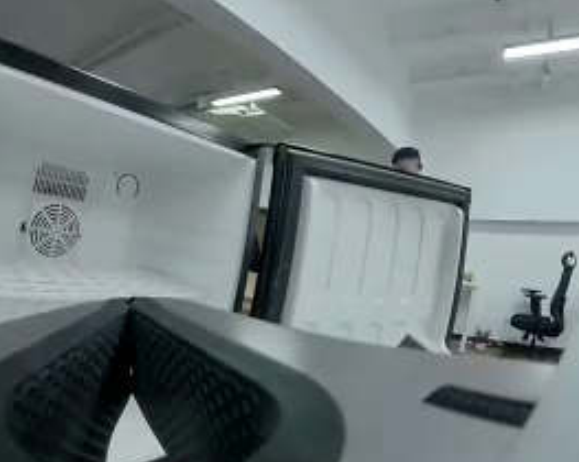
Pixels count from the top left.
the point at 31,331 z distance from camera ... 0.073m.
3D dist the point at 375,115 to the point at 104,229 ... 3.481m.
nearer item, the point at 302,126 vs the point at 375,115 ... The point at 375,115.
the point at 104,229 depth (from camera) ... 0.489m.
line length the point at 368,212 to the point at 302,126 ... 4.953m.
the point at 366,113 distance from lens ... 3.305m.
